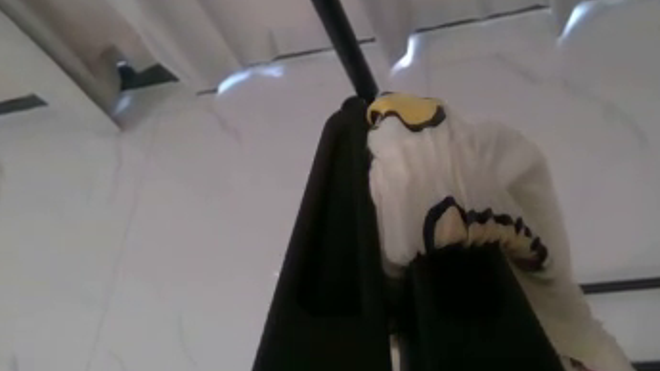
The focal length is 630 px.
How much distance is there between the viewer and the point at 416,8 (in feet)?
4.936

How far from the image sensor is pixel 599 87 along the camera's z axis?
1.332 metres

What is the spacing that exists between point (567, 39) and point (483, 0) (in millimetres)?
215

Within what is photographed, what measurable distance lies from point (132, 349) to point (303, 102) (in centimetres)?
71.5

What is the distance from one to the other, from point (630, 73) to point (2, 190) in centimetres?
170.4

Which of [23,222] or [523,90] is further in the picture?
[23,222]

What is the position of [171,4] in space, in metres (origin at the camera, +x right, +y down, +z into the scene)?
(-0.384, -0.439, 1.472)

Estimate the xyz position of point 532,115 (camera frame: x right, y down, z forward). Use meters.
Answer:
(0.444, -0.154, 1.355)

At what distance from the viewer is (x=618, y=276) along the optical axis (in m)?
1.142

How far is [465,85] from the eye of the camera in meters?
1.451

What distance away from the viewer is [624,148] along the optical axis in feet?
4.097

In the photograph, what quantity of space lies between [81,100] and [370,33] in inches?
31.83

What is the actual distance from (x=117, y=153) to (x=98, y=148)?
82mm

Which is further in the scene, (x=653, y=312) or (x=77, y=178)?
(x=77, y=178)

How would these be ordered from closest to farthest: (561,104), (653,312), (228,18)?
(653,312) → (561,104) → (228,18)

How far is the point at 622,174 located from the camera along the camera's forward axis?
122.6 centimetres

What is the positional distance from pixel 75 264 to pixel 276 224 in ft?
1.832

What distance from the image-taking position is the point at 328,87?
1.593m

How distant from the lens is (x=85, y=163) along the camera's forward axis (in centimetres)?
175.3

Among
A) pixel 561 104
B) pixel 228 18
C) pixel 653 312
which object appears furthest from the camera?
pixel 228 18

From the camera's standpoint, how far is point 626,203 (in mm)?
1197

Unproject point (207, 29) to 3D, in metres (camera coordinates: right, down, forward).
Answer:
(-0.312, -0.399, 1.561)
